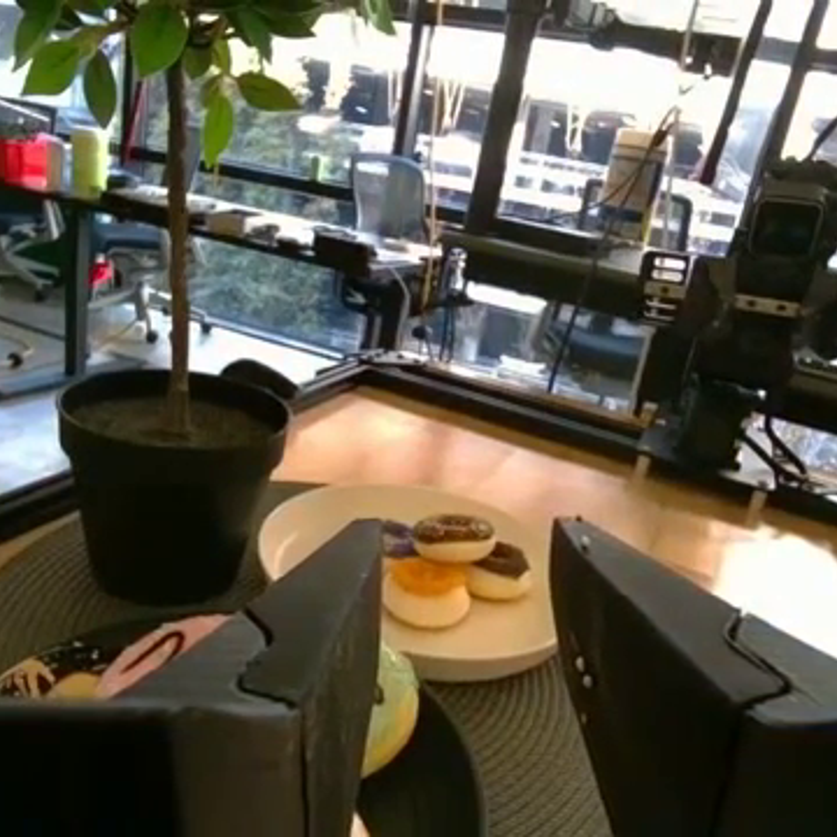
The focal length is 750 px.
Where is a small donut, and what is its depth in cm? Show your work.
Pixel: (454, 535)
Opposite edges: (415, 538), (494, 538)
Size in the image = 494 - 415 = 79 px
True size ≈ 4.6 cm
Depth = focal length × true size / size in the image = 750 × 4.6 / 79 = 43.7 cm
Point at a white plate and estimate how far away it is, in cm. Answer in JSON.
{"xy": [466, 661], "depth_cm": 36.1}
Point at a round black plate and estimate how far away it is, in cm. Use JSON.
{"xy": [424, 793], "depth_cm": 28.8}
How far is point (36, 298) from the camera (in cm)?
514.9
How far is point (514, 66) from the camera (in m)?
1.191
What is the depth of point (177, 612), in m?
0.399
